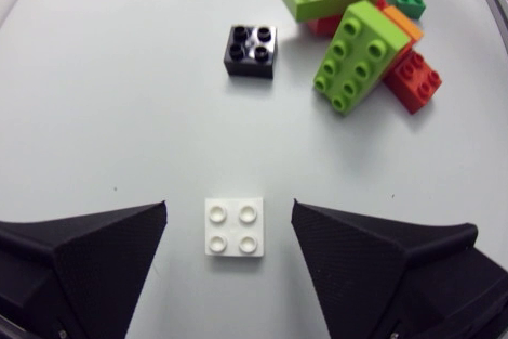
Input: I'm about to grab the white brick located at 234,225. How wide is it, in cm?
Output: 3.1 cm
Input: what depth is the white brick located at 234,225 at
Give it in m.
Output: 0.122 m
